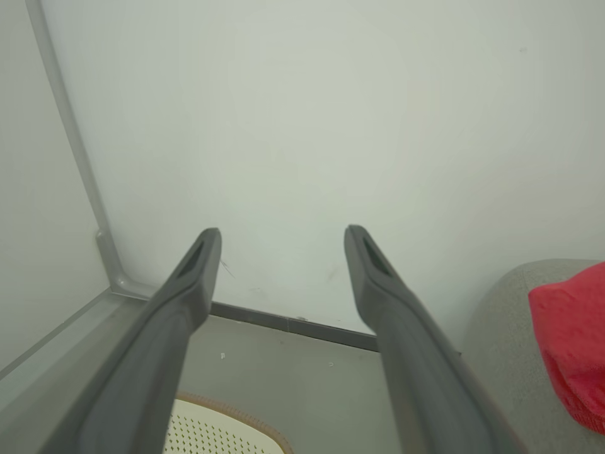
**Question:** Say the depth of the seat near <499, 353>. A rough figure will do. Use a full sentence.
**Answer:** The seat near <499, 353> has a depth from the camera of 409mm.

**Question:** Give me the depth of pixel <401, 77>. A rough figure will do. Use a full sentence.
**Answer:** The camera sees pixel <401, 77> at a depth of 463mm.

**Question:** Estimate the depth separation of pixel <287, 301> relative to pixel <214, 139>. A rough figure will do. Use a full sentence.
**Answer:** The depth of pixel <287, 301> exceeds that of pixel <214, 139> by 136mm.

**Question:** Need the camera-distance difference: pixel <570, 220> minus pixel <590, 357>. A rough figure will do. Use a full sentence.
**Answer:** Pixel <570, 220> is farther from the camera than pixel <590, 357> by 251mm.

**Question:** i need the depth for pixel <411, 169>
A rough figure will do. Use a full sentence.
**Answer:** From where the picture was taken, pixel <411, 169> is about 518mm away.

